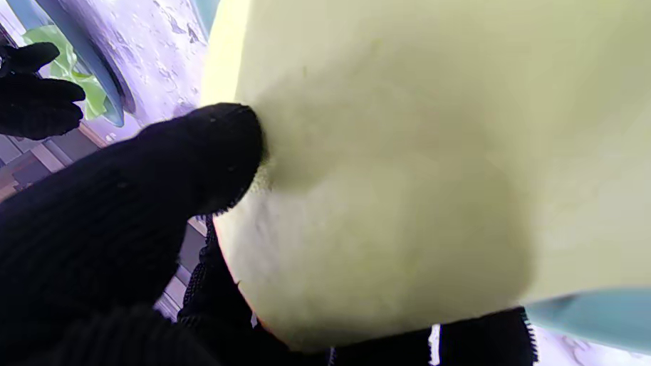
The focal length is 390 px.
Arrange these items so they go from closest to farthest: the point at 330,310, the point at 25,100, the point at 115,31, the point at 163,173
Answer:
the point at 163,173 < the point at 330,310 < the point at 25,100 < the point at 115,31

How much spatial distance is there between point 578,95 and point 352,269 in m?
0.055

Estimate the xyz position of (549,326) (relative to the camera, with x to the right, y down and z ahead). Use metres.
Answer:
(0.068, 0.044, 0.127)

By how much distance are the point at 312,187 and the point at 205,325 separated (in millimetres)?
53

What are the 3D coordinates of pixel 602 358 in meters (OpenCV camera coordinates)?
(0.105, 0.067, 0.160)

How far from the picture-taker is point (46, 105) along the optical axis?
10.24 inches

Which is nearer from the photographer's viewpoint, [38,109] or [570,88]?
[570,88]

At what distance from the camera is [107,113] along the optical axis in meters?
0.437

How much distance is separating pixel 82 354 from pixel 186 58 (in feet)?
0.734

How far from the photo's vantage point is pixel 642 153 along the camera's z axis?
0.069 meters

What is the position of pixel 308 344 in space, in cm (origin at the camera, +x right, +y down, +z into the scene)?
(-0.5, 4.2, 10.4)

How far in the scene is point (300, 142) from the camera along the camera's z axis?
88 mm

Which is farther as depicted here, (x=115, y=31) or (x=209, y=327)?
(x=115, y=31)

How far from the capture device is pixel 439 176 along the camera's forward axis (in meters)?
0.080

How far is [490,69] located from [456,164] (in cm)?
1.8

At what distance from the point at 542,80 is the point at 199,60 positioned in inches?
7.94

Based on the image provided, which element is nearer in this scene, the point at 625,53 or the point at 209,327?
the point at 625,53

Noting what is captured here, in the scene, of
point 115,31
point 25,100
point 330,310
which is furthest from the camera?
point 115,31

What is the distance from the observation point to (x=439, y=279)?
8.6 cm

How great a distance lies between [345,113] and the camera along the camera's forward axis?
81 mm

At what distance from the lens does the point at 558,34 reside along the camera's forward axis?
6.6 centimetres

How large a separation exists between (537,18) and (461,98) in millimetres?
17

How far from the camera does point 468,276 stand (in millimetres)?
85
